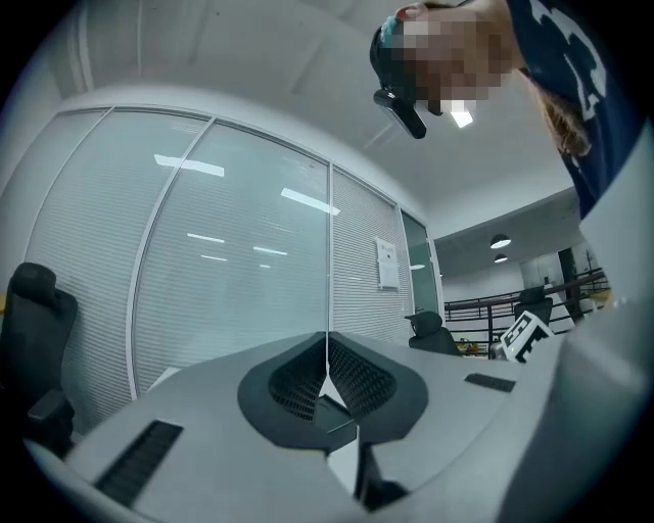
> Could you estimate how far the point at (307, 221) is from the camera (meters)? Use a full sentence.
The distance from the camera to the point at (307, 221) is 1.05 meters.
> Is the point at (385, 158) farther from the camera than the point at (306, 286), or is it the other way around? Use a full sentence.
Out of the point at (385, 158) and the point at (306, 286), the one further from the camera is the point at (385, 158).
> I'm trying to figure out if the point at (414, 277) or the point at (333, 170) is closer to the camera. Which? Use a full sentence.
Comparing how far the point at (414, 277) and the point at (333, 170) are from the camera, the nearer is the point at (333, 170).
